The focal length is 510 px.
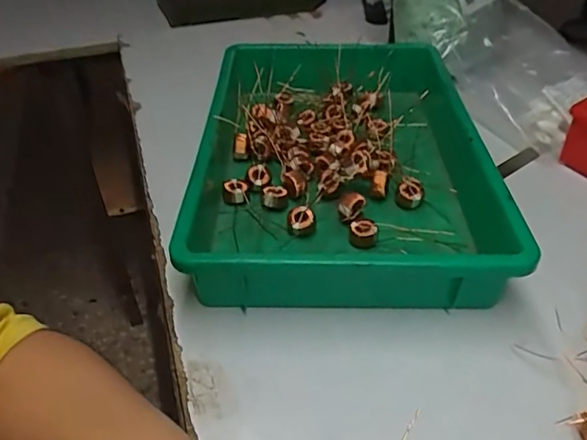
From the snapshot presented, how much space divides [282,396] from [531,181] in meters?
0.35

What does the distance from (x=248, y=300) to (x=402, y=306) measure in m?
0.11

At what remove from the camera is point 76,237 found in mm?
1707

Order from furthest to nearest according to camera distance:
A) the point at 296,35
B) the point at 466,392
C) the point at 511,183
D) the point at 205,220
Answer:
the point at 296,35
the point at 511,183
the point at 205,220
the point at 466,392

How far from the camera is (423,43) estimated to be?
58.4 cm

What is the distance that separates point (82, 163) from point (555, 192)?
1213mm

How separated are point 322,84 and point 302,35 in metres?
0.23

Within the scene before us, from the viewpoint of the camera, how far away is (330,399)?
32.6 centimetres

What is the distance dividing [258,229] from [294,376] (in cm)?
14.7

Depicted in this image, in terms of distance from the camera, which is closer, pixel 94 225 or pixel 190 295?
pixel 190 295

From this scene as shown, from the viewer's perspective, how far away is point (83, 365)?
30.5 cm

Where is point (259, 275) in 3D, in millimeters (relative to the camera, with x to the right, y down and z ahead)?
(-23, 38, 345)

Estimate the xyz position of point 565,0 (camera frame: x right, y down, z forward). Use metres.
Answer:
(0.434, -0.350, 0.818)

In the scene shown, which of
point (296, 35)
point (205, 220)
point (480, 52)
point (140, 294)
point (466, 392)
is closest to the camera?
point (466, 392)

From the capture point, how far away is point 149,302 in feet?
4.28

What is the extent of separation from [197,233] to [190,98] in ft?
2.17

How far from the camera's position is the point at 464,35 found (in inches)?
23.26

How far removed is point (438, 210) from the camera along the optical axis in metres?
0.46

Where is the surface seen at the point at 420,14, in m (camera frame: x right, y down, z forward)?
(0.145, -0.235, 0.587)

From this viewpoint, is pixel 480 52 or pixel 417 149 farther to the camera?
pixel 480 52

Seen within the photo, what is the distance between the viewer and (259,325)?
14.53 inches

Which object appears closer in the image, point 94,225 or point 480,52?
point 480,52

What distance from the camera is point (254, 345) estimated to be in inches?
13.96
